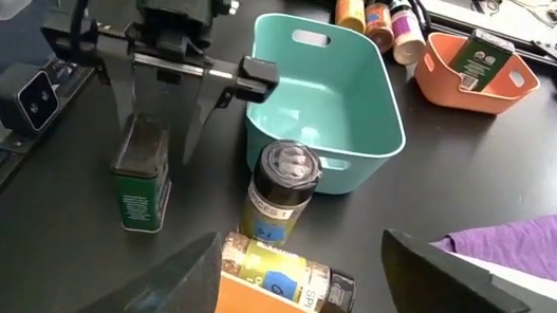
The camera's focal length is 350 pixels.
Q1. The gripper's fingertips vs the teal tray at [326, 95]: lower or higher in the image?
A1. Lower

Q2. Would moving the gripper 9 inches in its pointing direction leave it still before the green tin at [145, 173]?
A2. No

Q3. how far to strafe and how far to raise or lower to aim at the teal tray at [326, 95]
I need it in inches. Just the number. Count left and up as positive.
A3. (-2.6, 0.5)

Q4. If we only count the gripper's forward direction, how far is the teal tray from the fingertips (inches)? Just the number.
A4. 14.5

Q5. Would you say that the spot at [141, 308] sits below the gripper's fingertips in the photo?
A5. Yes

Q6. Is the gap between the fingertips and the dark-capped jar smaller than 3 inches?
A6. No

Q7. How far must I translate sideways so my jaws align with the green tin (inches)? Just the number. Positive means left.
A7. 3.7

